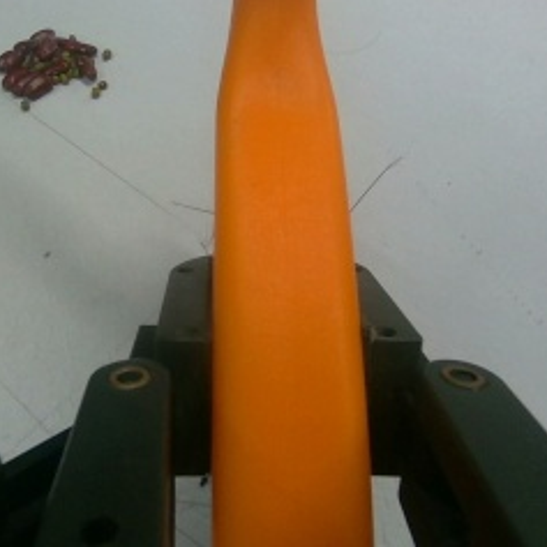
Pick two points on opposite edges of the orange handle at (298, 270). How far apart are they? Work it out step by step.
Actual size ≈ 2.2 cm
Opposite edges: (213, 270), (354, 270)
Size in pixels = 354 − 213 = 141 px
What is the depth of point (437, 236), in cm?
21.2
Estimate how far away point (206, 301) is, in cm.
9.0
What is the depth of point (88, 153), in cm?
23.0
